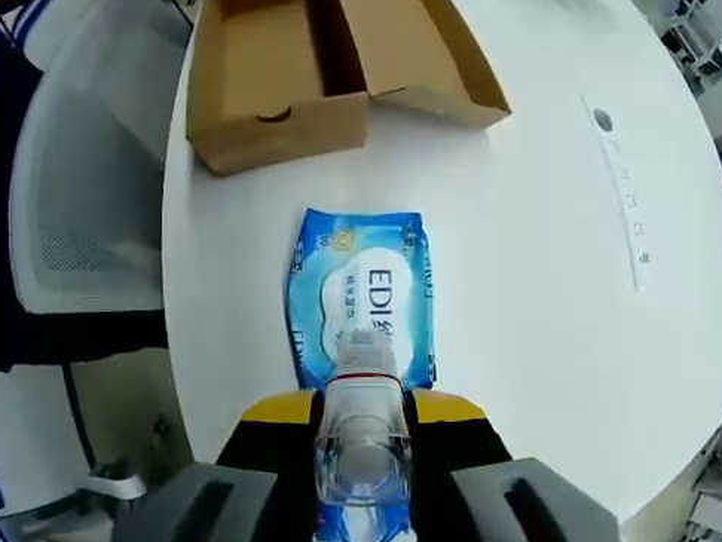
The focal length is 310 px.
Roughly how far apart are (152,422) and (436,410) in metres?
1.29

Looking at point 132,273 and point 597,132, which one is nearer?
point 132,273

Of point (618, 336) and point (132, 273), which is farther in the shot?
point (618, 336)

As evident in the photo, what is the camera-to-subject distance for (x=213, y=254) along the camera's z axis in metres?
0.29

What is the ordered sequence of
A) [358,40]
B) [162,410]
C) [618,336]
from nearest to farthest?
[358,40], [618,336], [162,410]

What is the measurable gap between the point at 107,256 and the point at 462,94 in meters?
0.42

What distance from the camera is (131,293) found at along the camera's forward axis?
254mm

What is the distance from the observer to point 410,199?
301 millimetres

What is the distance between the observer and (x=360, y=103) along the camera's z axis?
0.22 metres

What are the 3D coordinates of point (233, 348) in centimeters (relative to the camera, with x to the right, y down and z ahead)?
(-12.3, 7.6, 28.0)

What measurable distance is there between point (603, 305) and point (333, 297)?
0.32 metres

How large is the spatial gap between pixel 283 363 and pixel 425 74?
31.9 cm

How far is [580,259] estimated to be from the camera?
0.30 metres

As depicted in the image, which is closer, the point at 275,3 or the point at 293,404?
the point at 293,404

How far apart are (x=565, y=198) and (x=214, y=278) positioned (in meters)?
0.40

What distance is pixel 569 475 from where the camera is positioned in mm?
271

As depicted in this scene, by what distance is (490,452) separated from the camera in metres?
0.07

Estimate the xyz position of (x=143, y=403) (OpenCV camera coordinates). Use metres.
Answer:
(-0.836, 0.524, 0.915)

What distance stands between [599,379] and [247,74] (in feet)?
1.88

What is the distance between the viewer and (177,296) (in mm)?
283

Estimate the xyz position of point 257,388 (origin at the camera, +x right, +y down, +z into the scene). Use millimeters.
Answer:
(-99, 114, 276)

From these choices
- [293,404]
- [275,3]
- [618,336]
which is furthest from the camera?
[275,3]

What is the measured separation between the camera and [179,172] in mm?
297
